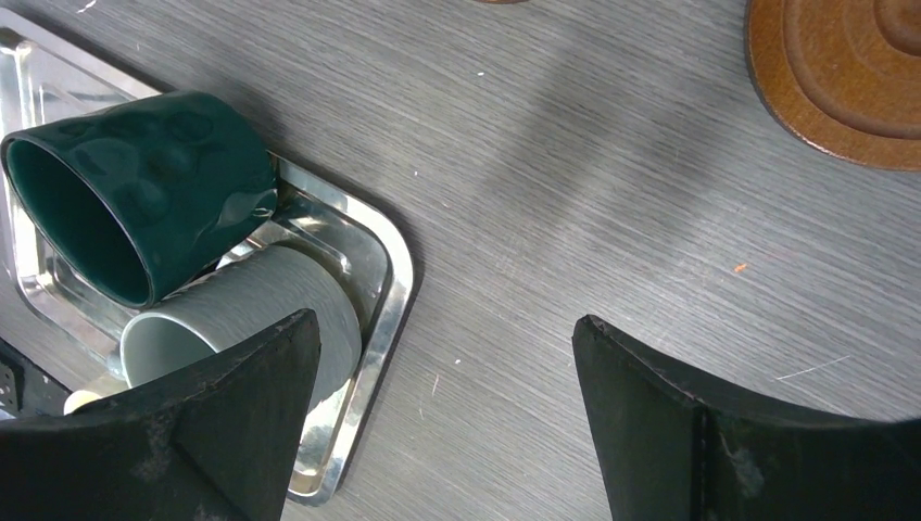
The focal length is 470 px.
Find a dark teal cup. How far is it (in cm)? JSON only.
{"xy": [142, 178], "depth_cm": 20.3}
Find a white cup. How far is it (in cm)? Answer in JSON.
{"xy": [276, 282], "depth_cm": 24.7}
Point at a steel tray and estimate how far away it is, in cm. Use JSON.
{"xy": [59, 84], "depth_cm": 31.5}
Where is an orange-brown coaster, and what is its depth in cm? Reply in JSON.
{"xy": [833, 48], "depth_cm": 15.4}
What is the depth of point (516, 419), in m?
0.268
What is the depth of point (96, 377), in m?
0.439
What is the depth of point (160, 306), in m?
0.217
